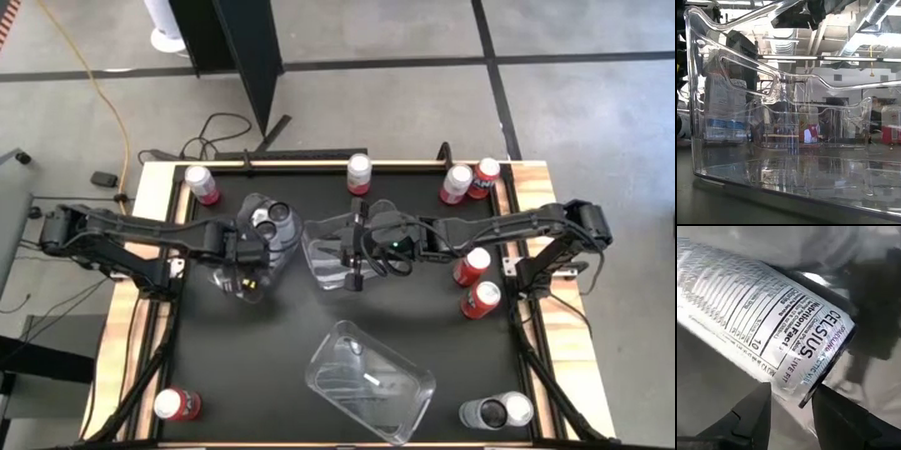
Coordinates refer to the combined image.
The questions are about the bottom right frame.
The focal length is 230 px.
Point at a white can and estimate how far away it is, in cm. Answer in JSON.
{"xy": [747, 318], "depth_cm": 10.5}
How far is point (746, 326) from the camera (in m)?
0.105
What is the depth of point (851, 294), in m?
0.149
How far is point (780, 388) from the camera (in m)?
0.103
